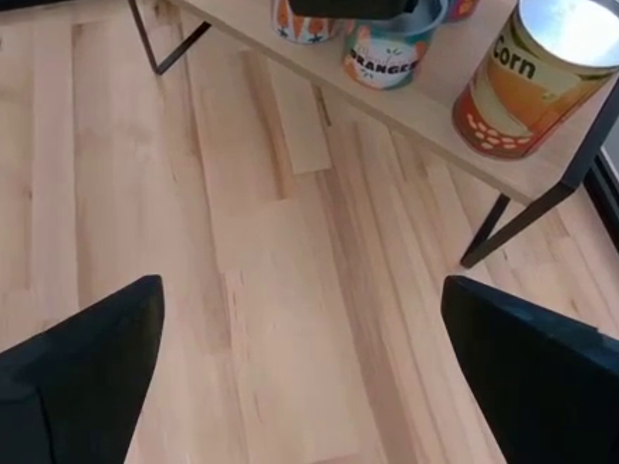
How far to go forward till I'm level with the can seen at (x=577, y=27)? Use inches. Answer in a sentence. -> It's 6.6 inches.
Is the can seen at (x=577, y=27) sitting left or right of the fingertips? Answer in a sentence. -> I'm going with right.
In the gripper's frame of reference, is the can seen at (x=577, y=27) up or down from the jaws' axis, and how much? Use inches. Answer in a sentence. -> Go 2.5 inches up.
